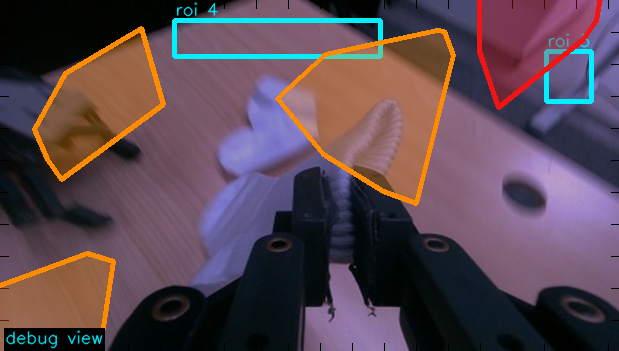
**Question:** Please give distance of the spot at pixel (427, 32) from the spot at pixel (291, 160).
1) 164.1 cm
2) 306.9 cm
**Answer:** 1

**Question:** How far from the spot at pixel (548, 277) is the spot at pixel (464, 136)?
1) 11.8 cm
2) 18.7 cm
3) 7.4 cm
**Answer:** 2

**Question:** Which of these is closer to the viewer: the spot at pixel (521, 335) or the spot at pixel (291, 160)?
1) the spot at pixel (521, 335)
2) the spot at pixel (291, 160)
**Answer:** 1

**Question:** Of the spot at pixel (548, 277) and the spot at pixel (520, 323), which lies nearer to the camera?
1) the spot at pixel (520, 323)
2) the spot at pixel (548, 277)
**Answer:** 1

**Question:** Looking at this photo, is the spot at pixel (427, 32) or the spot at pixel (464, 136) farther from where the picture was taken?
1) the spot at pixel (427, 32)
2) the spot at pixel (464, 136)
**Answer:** 1

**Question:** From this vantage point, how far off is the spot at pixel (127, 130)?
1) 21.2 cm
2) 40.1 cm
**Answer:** 2

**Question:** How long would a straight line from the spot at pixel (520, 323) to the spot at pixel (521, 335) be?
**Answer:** 0.2 cm.

